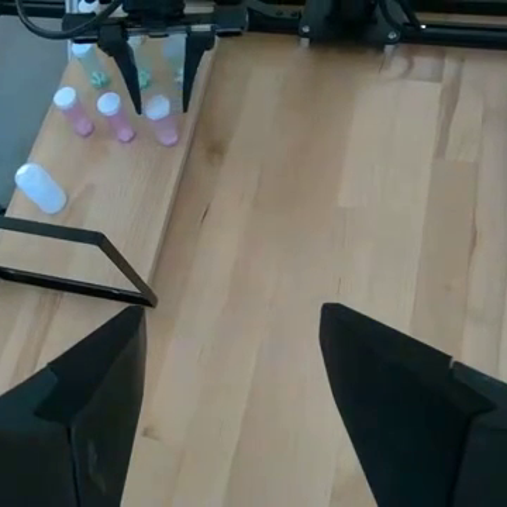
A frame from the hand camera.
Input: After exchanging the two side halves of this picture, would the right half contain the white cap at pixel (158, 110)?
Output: yes
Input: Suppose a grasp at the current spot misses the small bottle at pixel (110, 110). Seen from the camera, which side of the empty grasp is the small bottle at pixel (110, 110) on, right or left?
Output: left
